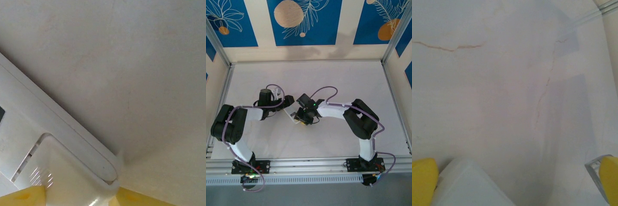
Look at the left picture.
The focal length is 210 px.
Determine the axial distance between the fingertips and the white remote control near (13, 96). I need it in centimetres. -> 0.7
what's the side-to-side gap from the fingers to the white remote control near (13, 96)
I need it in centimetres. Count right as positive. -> -2.6
